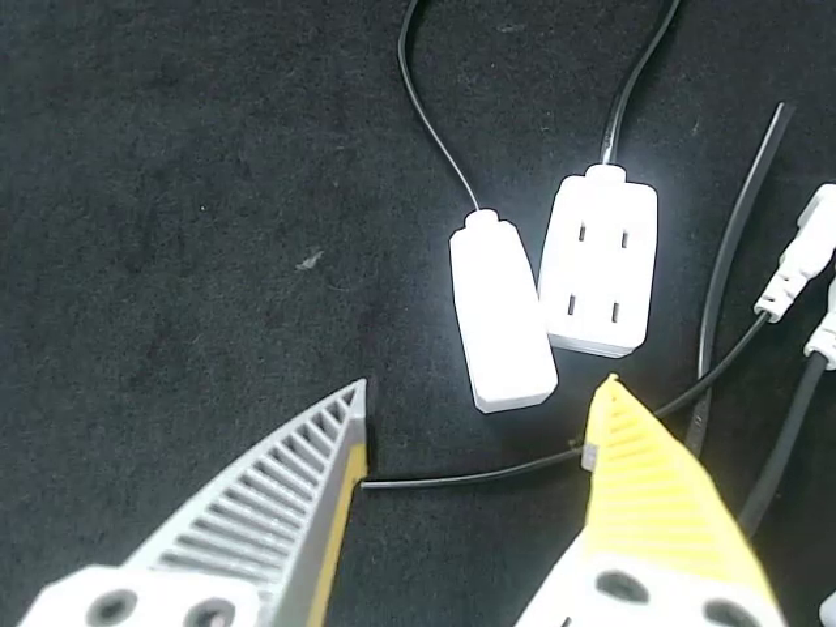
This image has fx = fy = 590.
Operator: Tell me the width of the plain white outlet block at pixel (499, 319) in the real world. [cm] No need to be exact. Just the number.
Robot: 2
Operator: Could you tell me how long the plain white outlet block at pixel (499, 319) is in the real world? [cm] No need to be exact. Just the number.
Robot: 5
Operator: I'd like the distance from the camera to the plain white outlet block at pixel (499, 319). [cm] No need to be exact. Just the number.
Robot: 15
